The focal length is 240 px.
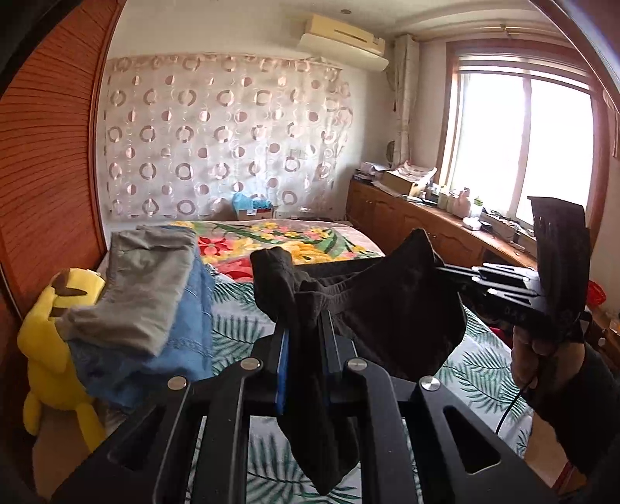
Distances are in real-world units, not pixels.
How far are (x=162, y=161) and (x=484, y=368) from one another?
2.120m

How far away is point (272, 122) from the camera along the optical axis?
170.8 cm

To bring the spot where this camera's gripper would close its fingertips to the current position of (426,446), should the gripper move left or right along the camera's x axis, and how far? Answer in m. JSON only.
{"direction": "right", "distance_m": 0.031}

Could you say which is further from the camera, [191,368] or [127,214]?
[127,214]

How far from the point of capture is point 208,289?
0.339 metres

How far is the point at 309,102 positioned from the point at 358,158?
2.362ft

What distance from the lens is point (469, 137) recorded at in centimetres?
140.4

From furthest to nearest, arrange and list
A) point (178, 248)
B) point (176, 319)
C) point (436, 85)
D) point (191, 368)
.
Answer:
1. point (436, 85)
2. point (178, 248)
3. point (176, 319)
4. point (191, 368)

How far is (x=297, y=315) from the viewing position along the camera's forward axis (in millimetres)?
105

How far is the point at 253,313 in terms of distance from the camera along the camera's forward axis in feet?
1.193

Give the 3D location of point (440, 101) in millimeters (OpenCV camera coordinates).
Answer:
(1148, -1348, 1450)

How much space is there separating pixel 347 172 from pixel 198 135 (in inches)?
54.01

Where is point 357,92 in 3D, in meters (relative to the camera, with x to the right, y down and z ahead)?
(0.497, -1.565, 1.779)

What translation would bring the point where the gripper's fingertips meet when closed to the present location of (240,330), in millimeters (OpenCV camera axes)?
(-92, 65, 199)

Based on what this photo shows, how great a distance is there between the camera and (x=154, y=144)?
144.4 centimetres

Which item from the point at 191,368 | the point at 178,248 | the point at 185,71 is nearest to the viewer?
the point at 191,368

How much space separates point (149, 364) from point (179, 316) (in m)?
0.069

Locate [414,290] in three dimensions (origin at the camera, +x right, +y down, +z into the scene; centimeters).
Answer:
(7.5, 2.0, 15.1)

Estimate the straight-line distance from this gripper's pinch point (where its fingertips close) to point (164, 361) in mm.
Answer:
143

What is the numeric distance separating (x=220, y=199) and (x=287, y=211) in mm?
607

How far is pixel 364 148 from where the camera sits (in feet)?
6.842

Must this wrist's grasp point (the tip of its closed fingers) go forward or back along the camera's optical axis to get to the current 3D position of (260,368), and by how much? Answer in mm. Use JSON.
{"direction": "back", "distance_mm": 61}

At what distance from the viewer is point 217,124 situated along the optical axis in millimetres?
1567

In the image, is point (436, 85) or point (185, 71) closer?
point (185, 71)

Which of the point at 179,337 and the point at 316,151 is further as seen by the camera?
the point at 316,151

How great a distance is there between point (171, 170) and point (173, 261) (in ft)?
5.775

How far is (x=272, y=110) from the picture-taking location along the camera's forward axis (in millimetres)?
1656
